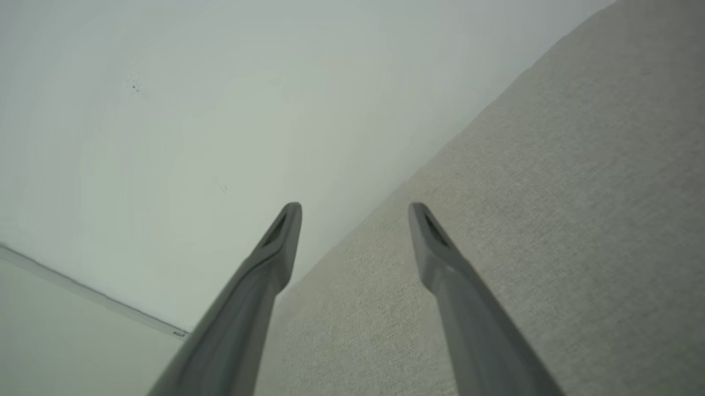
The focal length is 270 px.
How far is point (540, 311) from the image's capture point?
6.71 inches

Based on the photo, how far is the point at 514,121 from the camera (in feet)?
1.03

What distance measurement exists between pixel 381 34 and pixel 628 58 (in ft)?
1.24

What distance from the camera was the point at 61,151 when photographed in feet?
2.06

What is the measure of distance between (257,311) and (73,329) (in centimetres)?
114.5

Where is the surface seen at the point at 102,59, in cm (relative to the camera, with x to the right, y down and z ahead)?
(-51.2, -28.2, 52.5)

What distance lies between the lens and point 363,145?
1.980ft

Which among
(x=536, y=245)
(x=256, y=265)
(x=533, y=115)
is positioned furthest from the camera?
(x=533, y=115)

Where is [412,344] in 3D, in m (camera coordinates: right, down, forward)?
(0.054, 0.129, 0.230)

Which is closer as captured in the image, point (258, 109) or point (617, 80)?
point (617, 80)

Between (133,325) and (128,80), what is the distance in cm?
80.8

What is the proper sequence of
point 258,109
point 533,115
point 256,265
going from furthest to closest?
point 258,109, point 533,115, point 256,265

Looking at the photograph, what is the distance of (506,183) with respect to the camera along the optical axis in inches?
10.16

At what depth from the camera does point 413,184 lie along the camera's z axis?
423 mm

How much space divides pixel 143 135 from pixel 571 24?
0.92 m

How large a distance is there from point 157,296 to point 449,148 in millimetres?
1015

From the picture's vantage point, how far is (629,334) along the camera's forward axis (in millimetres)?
131

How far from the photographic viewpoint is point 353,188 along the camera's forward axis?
657mm

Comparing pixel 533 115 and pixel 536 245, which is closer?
pixel 536 245

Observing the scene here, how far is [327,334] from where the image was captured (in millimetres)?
343

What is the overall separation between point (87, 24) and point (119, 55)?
0.07 m

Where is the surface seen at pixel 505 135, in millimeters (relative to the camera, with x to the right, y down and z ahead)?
(181, -70, 309)

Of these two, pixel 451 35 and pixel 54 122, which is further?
pixel 54 122
